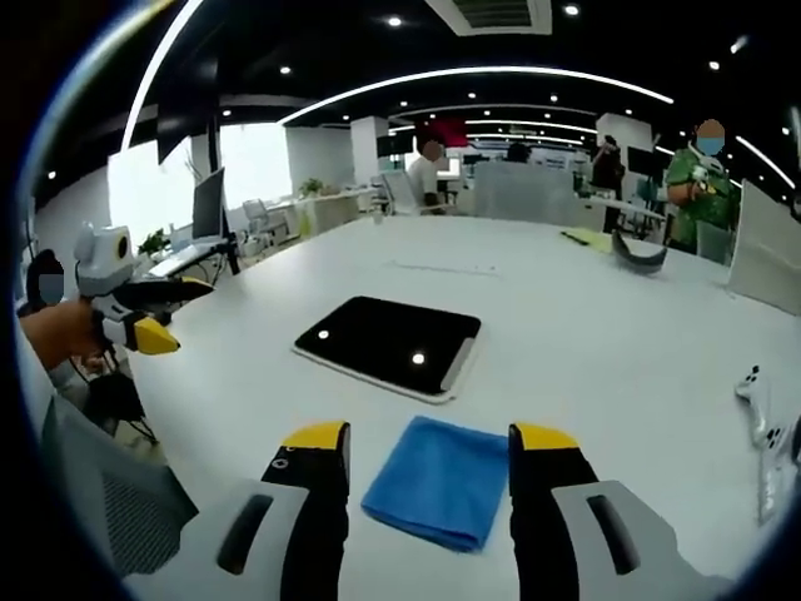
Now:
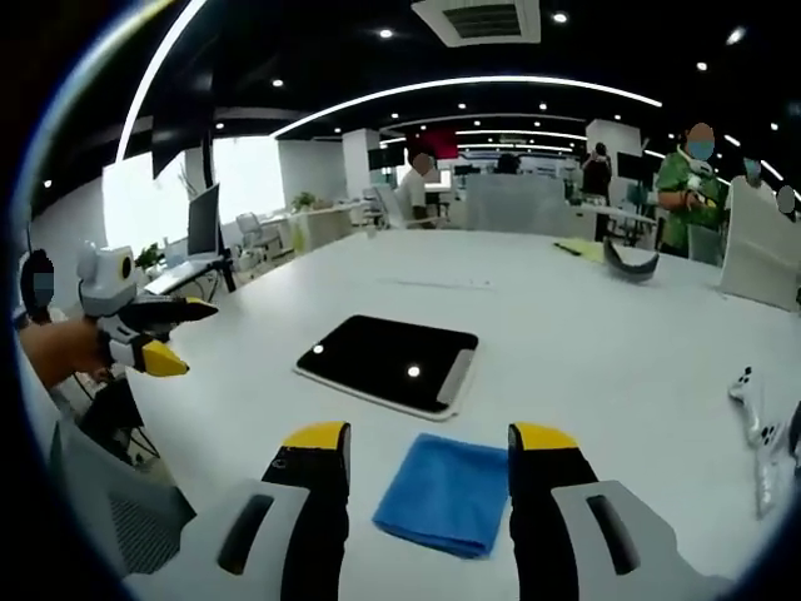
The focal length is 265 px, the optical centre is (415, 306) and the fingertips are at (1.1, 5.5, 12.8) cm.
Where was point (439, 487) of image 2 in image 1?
[434, 473]
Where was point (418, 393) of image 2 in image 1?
[417, 375]
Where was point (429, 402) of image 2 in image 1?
[429, 385]
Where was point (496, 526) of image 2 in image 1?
[491, 517]
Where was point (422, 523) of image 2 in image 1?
[413, 511]
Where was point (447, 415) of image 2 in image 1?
[445, 398]
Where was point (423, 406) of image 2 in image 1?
[422, 388]
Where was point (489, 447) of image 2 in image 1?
[488, 433]
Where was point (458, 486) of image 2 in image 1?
[454, 472]
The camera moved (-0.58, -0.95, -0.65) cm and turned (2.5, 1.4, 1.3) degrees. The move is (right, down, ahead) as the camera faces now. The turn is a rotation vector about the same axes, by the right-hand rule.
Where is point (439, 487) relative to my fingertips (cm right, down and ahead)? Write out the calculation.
Same point in image 1: (434, 473)
Lens distortion: too large to triangulate
Estimated depth ≈ 17.8 cm
Right of the camera ≈ 2.0 cm
Down from the camera ≈ 14.8 cm
From the fingertips = (right, down, depth) - fingertips = (2.0, 14.8, 17.8) - (1.1, 5.5, 12.8) = (0.9, 9.3, 5.0) cm
Between the fingers? no
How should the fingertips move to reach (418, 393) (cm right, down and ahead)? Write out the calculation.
Same point in image 1: (417, 375)
Lens distortion: small
With the camera's turn undone = (417, 375) rotated by (-2.5, -1.4, -1.3) degrees = (412, 388)
Shift in x = 412 - 418 = -6 px, too small to triangulate
Estimated depth ≈ 29.0 cm
Right of the camera ≈ 0.4 cm
Down from the camera ≈ 10.0 cm
From the fingertips = (right, down, depth) - fingertips = (0.4, 10.0, 29.0) - (1.1, 5.5, 12.8) = (-0.7, 4.5, 16.2) cm
Between the fingers? no
